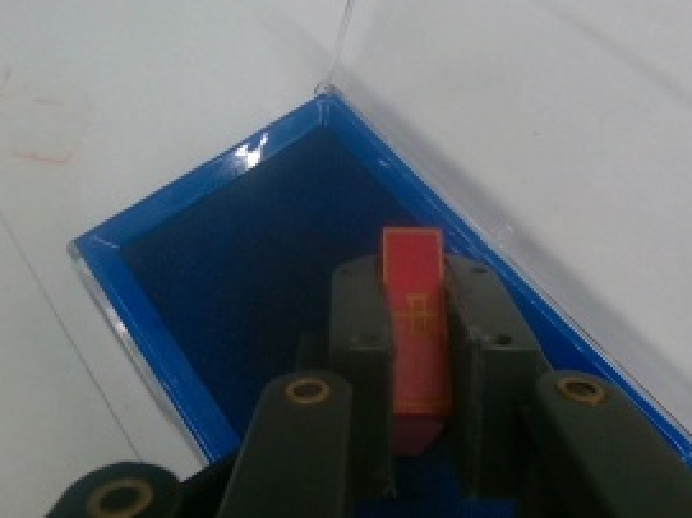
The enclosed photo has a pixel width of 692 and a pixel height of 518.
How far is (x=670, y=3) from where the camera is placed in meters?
0.20

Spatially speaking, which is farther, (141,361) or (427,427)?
(141,361)

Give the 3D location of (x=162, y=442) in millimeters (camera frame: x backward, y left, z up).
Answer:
(-134, 45, -45)

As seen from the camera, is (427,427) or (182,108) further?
(182,108)

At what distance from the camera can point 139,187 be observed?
0.560ft

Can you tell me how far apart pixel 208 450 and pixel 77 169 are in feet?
0.34

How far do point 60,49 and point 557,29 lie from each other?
6.94 inches

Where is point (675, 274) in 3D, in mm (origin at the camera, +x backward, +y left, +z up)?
(-149, -90, -4)

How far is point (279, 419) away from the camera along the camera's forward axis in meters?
0.06

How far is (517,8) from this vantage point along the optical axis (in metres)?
0.20

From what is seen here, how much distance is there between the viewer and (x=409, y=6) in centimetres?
20.4

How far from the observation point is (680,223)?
0.16m

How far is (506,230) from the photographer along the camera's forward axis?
0.16m

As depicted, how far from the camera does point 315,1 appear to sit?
0.680 ft

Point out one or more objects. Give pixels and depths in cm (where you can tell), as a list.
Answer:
- clear lid [639,159]
- small red block [412,333]: 8.9 cm

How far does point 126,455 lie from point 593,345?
0.11 meters

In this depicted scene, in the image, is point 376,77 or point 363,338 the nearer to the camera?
point 363,338

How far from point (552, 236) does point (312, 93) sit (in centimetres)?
9.0
